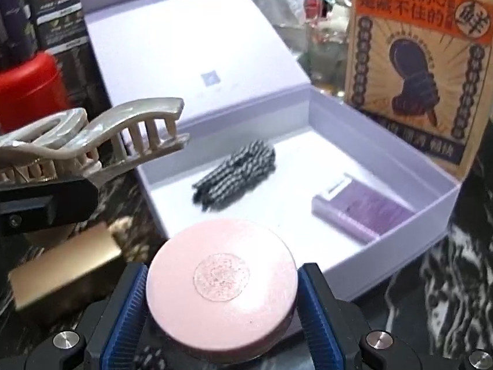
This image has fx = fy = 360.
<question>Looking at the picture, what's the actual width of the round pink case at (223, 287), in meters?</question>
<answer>Maybe 0.047 meters.</answer>
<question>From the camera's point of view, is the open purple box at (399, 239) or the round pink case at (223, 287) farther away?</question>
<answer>I'd go with the open purple box.</answer>
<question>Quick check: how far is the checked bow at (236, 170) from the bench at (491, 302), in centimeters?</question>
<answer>Around 26.7 centimeters.</answer>
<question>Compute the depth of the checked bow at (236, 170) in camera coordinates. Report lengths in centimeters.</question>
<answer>I'd say 35.1 centimeters.</answer>
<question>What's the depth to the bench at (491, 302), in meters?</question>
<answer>I'd say 0.214 meters.</answer>
